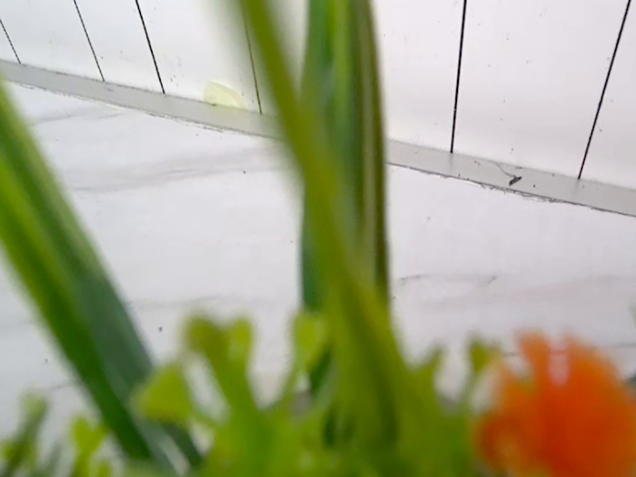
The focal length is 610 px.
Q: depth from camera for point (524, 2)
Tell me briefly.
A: Roughly 28.6 cm.
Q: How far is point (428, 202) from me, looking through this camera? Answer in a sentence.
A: It's 33.5 cm away.
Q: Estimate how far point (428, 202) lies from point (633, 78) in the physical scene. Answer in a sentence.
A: I'd say 12.3 cm.
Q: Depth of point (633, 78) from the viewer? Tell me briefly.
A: Maybe 29.0 cm.
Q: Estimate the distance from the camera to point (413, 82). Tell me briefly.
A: Roughly 34.4 cm.
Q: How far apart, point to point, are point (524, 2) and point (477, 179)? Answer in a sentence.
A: It comes to 10.2 cm.
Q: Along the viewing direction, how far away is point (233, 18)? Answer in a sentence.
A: The depth is 36.2 cm.
